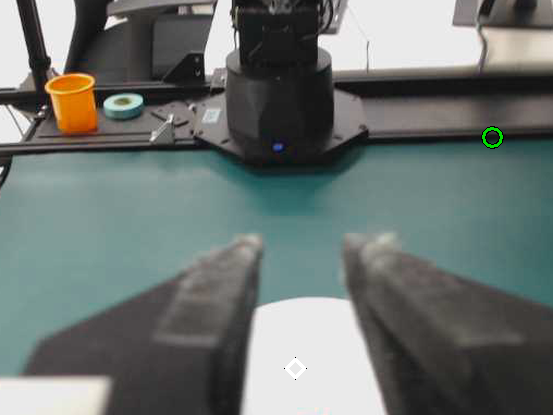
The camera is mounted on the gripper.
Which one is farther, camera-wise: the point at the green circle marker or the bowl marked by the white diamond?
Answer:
the point at the green circle marker
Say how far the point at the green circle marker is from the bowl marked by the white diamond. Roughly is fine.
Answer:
~453 mm
